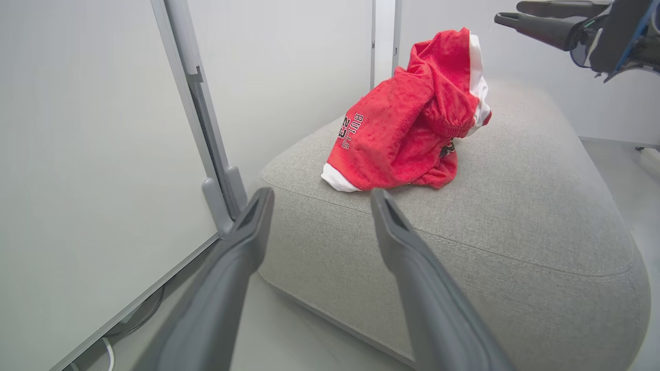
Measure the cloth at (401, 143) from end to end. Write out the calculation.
Actual size ≈ 23.7 cm
Edges: (354, 191), (482, 63)
Size in the image = √((482 − 354)² + (191 − 63)²) = 181 px
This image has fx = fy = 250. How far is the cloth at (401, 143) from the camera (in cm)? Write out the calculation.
Depth = focal length × actual size ÷ size in the image = 250 × 23.7 ÷ 181 = 32.7 cm
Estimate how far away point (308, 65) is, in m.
0.92
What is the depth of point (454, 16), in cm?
108.3
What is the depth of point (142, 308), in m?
0.59
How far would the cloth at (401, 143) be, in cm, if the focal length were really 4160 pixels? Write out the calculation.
Depth = focal length × actual size ÷ size in the image = 4160 × 23.7 ÷ 181 = 544.7 cm
